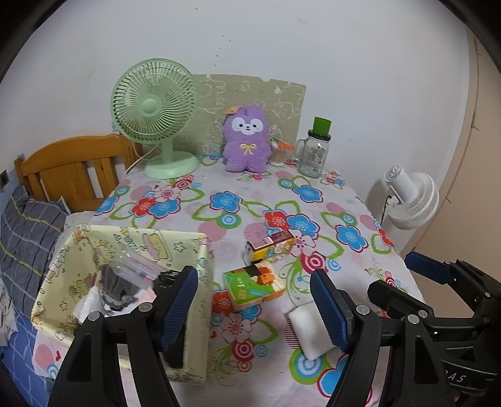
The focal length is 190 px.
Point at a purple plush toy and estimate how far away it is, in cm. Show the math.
Pixel: (247, 139)
Edges: (223, 140), (269, 138)
Size in pixels = √((269 - 223)² + (140 - 138)²) = 46 px
Physical size ≈ 13.4 cm
Depth = focal length × physical size / size in pixels = 190 × 13.4 / 46 = 55.3 cm
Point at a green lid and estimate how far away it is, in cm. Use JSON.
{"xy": [322, 126], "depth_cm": 48.3}
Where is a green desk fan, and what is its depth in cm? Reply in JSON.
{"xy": [155, 110], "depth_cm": 33.1}
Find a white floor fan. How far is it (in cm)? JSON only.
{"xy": [410, 200], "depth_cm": 60.7}
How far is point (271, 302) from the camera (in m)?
0.253
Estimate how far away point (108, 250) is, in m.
0.210
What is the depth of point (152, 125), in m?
0.359
